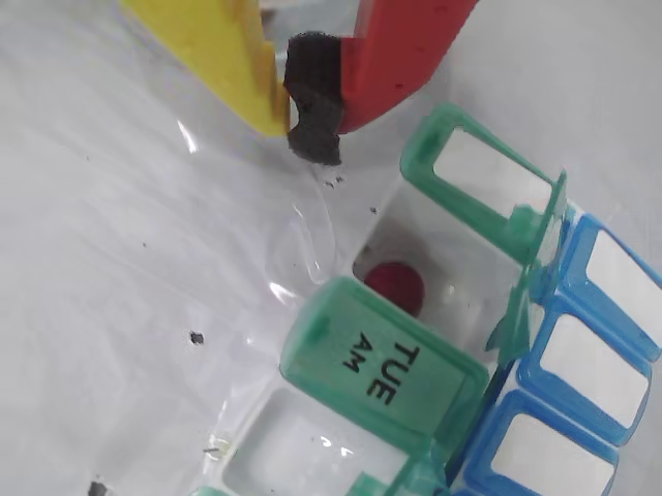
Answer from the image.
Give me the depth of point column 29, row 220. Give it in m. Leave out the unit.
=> 0.122
